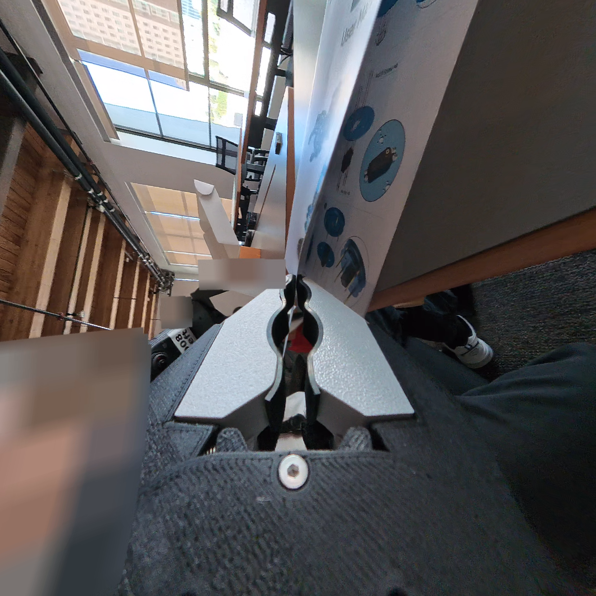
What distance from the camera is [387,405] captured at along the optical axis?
0.067 metres

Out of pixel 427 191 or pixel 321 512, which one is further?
pixel 427 191

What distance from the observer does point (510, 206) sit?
73mm

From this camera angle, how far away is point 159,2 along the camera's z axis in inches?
107.11

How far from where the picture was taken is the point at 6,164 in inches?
104.54

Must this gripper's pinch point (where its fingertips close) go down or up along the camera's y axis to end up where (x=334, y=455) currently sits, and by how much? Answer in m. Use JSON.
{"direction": "down", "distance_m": 0.046}

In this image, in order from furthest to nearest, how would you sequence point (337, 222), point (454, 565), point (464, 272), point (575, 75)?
point (337, 222)
point (464, 272)
point (575, 75)
point (454, 565)

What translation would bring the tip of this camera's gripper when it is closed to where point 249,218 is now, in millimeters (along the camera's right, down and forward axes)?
(-251, -402, 1147)

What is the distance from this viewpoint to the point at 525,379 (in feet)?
0.947

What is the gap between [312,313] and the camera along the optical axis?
10.1cm

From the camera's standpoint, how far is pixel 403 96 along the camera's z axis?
4.61 inches

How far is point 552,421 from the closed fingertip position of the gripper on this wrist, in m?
0.294

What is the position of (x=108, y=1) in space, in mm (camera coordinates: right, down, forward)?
(-2050, -3213, 2709)

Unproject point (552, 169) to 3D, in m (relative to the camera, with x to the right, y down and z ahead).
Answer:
(0.065, -0.033, 0.064)

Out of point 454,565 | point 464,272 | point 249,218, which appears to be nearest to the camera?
point 454,565

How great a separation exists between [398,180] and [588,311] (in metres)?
0.819

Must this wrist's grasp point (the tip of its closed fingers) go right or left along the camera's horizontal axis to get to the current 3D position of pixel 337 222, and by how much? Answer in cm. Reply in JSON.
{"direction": "right", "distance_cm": 2.8}

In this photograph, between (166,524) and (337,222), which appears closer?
(166,524)

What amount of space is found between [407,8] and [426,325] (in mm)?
669

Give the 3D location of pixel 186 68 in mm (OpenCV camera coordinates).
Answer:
(-1479, -3039, 3306)

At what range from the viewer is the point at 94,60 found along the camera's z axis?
3.226 metres

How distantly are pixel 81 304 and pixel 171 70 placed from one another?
156.71 inches

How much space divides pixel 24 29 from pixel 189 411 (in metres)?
4.872

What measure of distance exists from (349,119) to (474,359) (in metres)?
0.882

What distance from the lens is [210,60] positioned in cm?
327.9

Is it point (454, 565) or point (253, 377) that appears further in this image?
point (253, 377)
